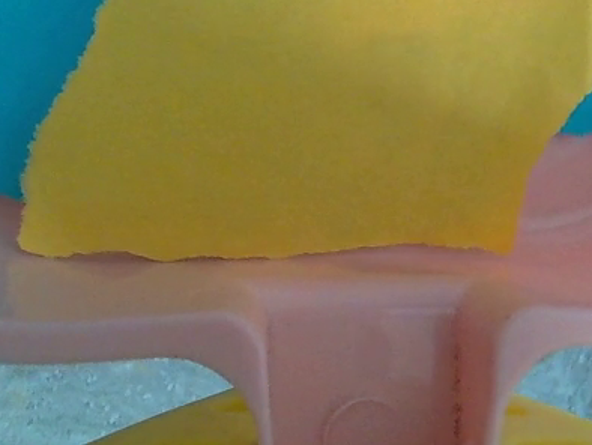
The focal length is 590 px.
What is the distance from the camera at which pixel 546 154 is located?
0.299 ft

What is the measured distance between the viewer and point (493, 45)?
0.08 meters

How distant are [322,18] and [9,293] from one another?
0.05 metres

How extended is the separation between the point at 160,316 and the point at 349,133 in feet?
0.12

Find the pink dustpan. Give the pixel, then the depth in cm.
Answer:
(359, 406), 6.8 cm

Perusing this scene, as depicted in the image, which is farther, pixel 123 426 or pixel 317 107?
pixel 123 426

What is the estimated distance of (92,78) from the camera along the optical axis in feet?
0.26

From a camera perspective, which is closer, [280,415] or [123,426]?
[280,415]

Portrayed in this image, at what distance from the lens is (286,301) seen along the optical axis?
67 millimetres

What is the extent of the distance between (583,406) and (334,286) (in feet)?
2.44

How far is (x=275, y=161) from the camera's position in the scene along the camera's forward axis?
82 millimetres

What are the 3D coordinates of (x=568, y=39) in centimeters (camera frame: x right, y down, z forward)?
(3.8, -2.5, 7.7)

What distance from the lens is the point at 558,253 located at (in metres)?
0.08

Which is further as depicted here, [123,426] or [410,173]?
[123,426]

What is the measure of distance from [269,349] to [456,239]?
0.109ft

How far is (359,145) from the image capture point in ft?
0.27

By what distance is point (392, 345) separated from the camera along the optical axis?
6.8cm

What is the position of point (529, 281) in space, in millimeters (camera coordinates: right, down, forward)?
(30, 8, 73)
